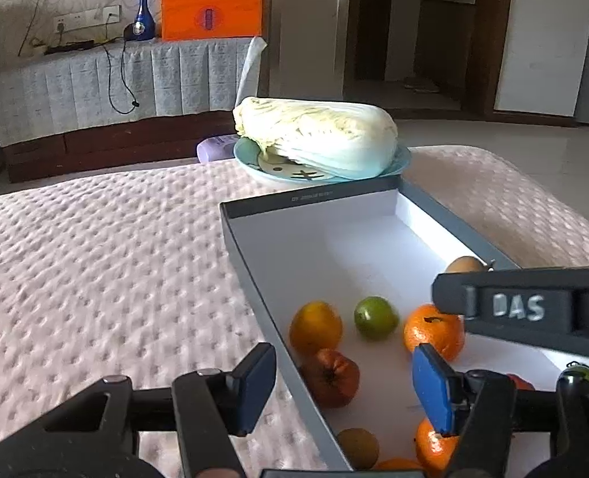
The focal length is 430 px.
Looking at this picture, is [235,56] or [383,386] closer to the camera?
[383,386]

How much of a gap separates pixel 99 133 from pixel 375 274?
163.6 centimetres

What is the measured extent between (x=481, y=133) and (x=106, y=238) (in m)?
2.424

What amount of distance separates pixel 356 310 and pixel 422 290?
7.6 centimetres

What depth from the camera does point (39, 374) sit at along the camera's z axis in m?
0.241

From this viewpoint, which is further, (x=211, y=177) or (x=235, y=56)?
(x=235, y=56)

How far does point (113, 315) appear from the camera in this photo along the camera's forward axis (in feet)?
0.966

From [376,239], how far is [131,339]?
22.3 centimetres

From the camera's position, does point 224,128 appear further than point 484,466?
Yes

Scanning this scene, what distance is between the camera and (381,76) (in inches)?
129.53

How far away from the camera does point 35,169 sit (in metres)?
1.632

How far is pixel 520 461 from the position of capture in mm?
177

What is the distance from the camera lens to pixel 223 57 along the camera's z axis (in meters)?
1.575

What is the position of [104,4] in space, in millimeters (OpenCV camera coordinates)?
(-947, -1119, 1683)

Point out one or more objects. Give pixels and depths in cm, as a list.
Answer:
- red apple [331, 378]: 20.8 cm
- shallow grey box [255, 289]: 25.9 cm

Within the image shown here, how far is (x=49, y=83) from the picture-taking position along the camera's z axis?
1.461 m

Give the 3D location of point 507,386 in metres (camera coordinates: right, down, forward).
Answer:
(0.050, 0.035, 0.088)

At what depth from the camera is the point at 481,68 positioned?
237.9 centimetres
